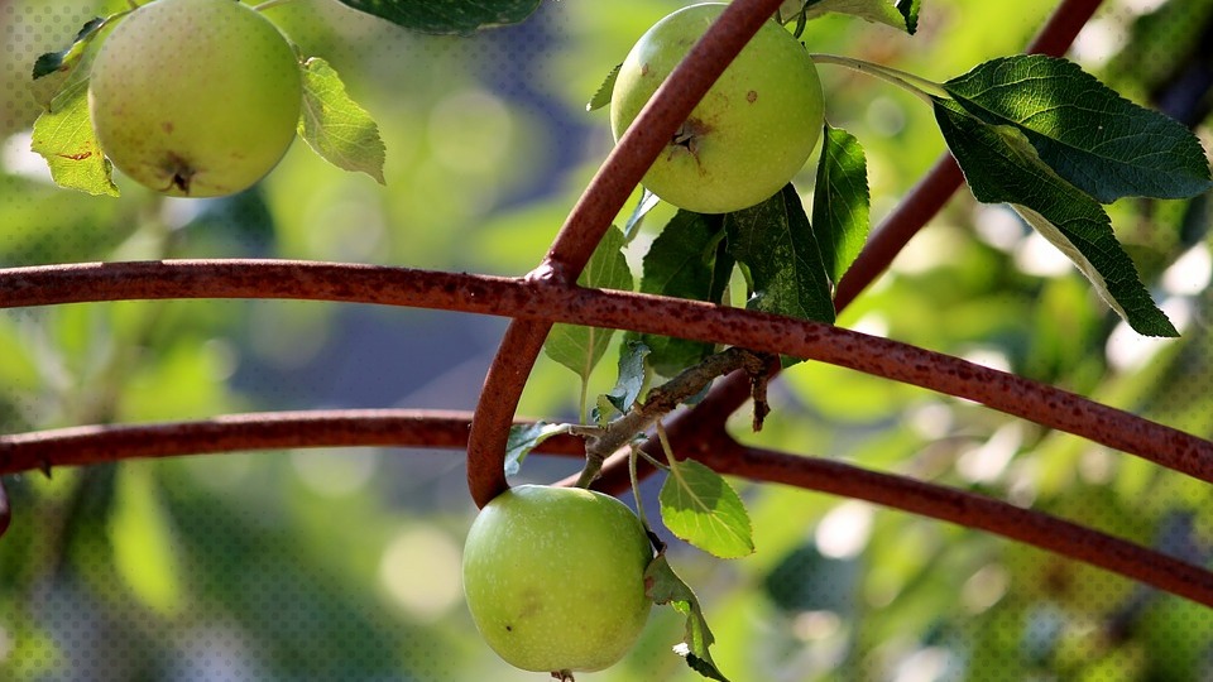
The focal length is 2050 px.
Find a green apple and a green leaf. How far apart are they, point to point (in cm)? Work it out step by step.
Green apple: at (557, 579), depth ~ 58.9 cm
Green leaf: at (1049, 211), depth ~ 60.0 cm
Difference across the image ~ 17.9 cm
Depth difference = 60.0 - 58.9 = 1.1 cm
Distance = sqrt(difference across the image**2 + depth difference**2) = sqrt(17.9**2 + 1.1**2) = 17.9 cm
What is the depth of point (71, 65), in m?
0.574
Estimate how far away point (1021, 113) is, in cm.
61.6
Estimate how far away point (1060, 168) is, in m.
0.602
